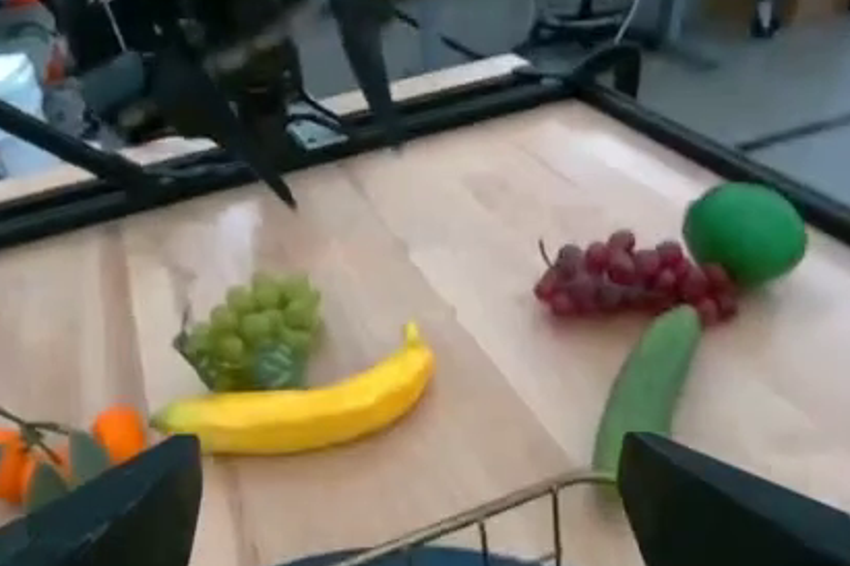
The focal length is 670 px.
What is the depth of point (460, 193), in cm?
64.3
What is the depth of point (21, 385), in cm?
50.5
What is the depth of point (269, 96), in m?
0.684
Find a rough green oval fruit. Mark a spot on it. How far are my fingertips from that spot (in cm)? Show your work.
Where the fingertips would meet: at (409, 458), depth ≈ 10.9 cm
Rough green oval fruit: at (743, 228), depth ≈ 45.4 cm
Forward = object depth − fingertip depth = 45.4 − 10.9 = 34.5 cm
Right of the fingertips ≈ 26.3 cm
Down from the fingertips ≈ -9.8 cm
Distance = √(forward² + right² + down²) = √(34.5² + 26.3² + (-9.8)²) = 44.5 cm
